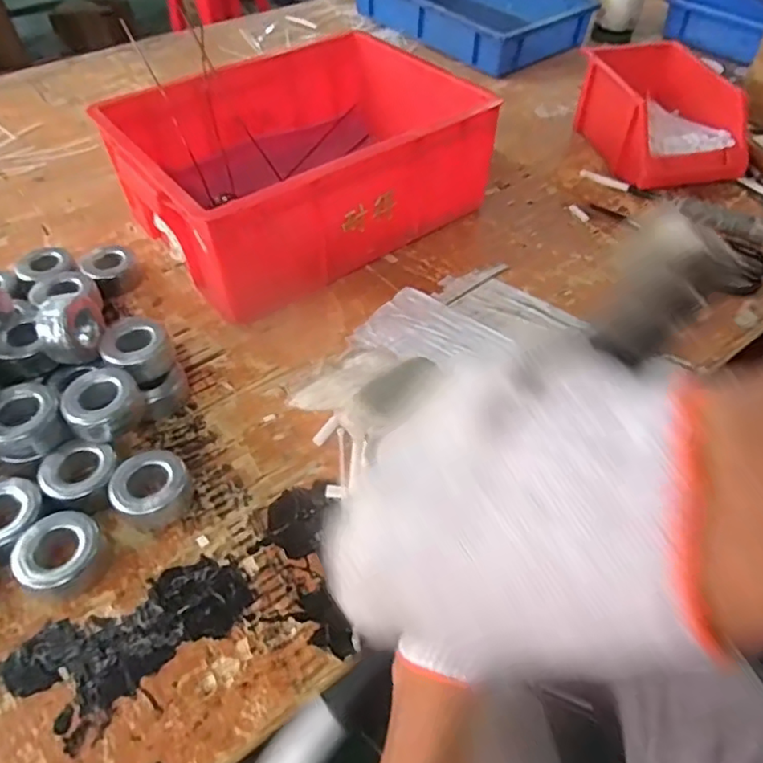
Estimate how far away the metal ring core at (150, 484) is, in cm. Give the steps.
Edges: (107, 489), (193, 489)
Real span ≈ 7.2 cm
Span in the image = 193 - 107 = 86 px
Focal length ≈ 590 px
Distance from the camera = focal length · real span / span in the image = 590 · 7.2 / 86 = 49.4 cm
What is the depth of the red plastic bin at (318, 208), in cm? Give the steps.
Edges: (148, 235), (485, 89)
Real span ≈ 46.6 cm
Span in the image = √((485 - 148)² + (235 - 89)²) = 367 px
Distance from the camera = focal length · real span / span in the image = 590 · 46.6 / 367 = 74.9 cm
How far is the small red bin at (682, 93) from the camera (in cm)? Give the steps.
Edges: (574, 116), (747, 116)
Real span ≈ 24.9 cm
Span in the image = 747 - 574 = 173 px
Distance from the camera = focal length · real span / span in the image = 590 · 24.9 / 173 = 84.9 cm
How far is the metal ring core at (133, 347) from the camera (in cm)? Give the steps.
Edges: (108, 327), (171, 368)
Real span ≈ 7.2 cm
Span in the image = √((171 - 108)² + (368 - 327)²) = 75 px
Distance from the camera = focal length · real span / span in the image = 590 · 7.2 / 75 = 56.6 cm
